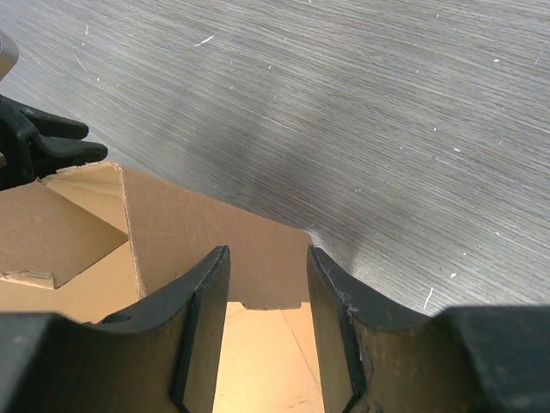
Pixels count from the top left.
Measured from the camera, the spot at 311,165 is 29 centimeters away.
In camera coordinates, the spot at 485,67 has a depth of 23 centimeters.
Seen from the camera, the spot at 441,149 lies at a depth of 25 centimeters.
In the real scene, the spot at 311,165 and the spot at 350,202 are separated by 5 centimeters, point to point.
Measured in 3D, the distance from the spot at 485,67 to the spot at 515,153 is 6 centimeters.
